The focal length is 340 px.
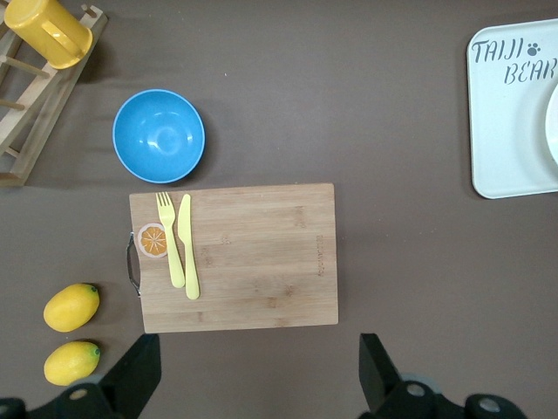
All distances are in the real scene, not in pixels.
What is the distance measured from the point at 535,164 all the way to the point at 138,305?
2.305ft

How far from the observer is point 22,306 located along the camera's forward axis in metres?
0.58

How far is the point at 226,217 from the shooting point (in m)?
0.55

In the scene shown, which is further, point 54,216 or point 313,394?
point 313,394

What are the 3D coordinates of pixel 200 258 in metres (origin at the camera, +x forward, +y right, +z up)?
(0.553, -0.134, -0.074)

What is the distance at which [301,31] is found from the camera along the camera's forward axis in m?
0.52

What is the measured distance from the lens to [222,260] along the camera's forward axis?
553mm

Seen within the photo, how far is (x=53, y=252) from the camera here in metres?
0.56

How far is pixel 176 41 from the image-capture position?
1.717 feet

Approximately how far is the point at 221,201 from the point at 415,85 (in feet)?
1.18

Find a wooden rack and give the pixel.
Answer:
(26,131)

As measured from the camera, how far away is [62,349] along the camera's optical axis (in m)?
0.55

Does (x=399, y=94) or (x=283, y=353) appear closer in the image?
(x=399, y=94)

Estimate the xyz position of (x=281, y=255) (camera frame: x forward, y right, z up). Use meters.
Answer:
(0.552, -0.001, -0.068)

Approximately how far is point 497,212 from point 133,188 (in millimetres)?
603

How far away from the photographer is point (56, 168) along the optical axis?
547 mm

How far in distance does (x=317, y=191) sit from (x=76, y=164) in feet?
1.30

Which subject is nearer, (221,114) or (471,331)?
(221,114)
